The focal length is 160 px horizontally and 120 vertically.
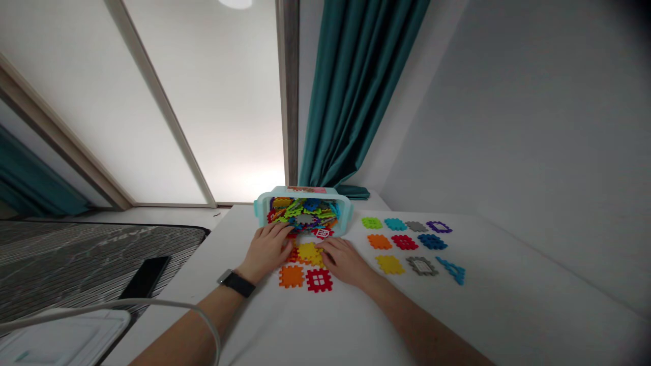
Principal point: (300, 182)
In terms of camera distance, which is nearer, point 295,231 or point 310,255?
point 310,255

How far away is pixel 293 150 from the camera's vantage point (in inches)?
41.78

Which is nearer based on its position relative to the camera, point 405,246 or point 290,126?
point 405,246

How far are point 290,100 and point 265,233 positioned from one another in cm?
88.8

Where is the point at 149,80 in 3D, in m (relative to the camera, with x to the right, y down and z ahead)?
(-0.818, -0.735, 0.859)

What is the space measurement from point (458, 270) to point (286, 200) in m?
0.478

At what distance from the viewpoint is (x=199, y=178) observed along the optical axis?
1.380 meters

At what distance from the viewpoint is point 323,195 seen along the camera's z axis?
42.1 centimetres

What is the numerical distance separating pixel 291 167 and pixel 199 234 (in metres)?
0.745

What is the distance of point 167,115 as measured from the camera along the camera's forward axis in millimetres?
992

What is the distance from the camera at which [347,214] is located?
0.422 meters

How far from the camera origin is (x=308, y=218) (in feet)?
1.498

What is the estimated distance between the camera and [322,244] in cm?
38.1

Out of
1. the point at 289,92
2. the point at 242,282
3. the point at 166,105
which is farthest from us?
the point at 166,105

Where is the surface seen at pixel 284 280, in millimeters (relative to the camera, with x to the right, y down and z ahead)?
(-35, 282, 344)

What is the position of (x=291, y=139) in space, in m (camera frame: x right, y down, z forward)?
(-0.060, -0.365, 1.013)

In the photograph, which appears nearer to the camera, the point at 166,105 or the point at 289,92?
the point at 289,92

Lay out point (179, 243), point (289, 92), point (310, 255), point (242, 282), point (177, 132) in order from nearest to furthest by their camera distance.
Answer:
point (242, 282) < point (310, 255) < point (179, 243) < point (289, 92) < point (177, 132)

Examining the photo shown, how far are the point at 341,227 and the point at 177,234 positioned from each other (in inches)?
27.57

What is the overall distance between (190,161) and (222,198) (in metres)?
0.569

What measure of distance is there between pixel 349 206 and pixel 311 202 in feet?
0.420

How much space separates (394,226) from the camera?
500mm

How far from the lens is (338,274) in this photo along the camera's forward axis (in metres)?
0.341
